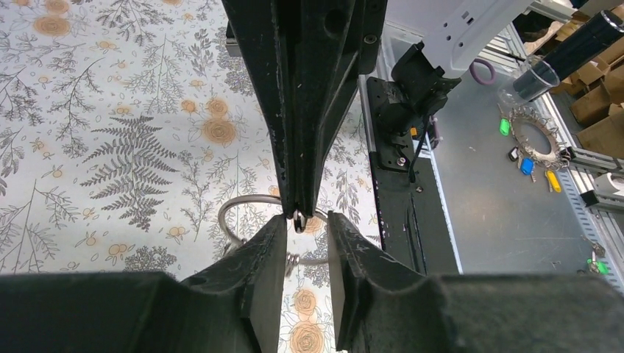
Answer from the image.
Operator: How far is the spot at pixel (86,133) from me, looking through this camera in centimetres? No need to be exact.
Robot: 37 cm
Operator: How far from the spot at pixel (86,133) is the spot at pixel (402,157) in centimetres? No need to be exact.
Robot: 44 cm
Operator: Tell me the distance from the camera to the spot at pixel (477,68). I need it in centimetres. No need to be exact.
Robot: 77 cm
